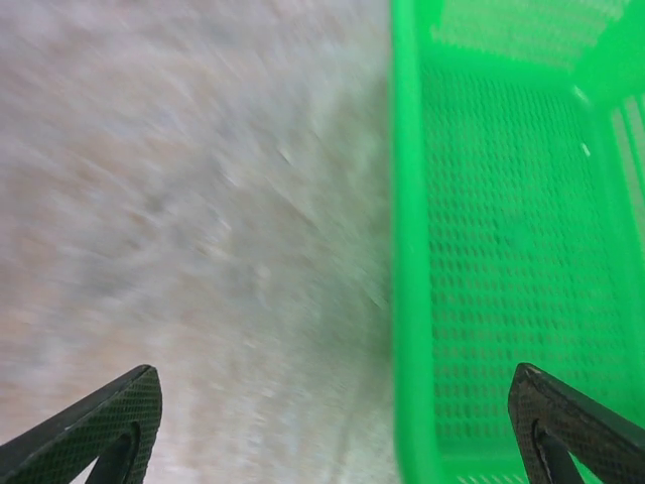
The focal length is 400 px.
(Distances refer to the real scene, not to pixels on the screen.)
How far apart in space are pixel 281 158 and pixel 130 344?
0.150m

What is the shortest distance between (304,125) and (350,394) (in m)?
0.186

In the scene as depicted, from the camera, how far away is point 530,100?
34.0 centimetres

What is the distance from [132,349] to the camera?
0.218 m

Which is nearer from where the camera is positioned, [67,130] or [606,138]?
[67,130]

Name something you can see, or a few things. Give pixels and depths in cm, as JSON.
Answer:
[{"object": "green basket", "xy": [504, 252], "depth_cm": 28.7}, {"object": "table", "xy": [202, 202], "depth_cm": 25.2}]

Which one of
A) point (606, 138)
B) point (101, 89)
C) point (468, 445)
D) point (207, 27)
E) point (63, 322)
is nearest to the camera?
point (63, 322)

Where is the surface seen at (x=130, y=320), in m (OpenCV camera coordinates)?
(-0.111, 0.044, 0.222)

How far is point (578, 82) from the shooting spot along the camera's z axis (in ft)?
1.132

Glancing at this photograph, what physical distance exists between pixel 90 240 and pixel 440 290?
8.74 inches

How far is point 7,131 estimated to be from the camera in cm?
23.9

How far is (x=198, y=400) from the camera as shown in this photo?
0.217 m

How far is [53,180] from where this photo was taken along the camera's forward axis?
23.6 cm

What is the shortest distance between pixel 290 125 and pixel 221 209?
8.2cm

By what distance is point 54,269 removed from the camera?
221mm

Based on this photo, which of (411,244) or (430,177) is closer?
(411,244)

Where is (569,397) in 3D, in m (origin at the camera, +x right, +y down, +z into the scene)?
(0.045, 0.029, 0.073)

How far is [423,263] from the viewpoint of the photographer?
0.166m
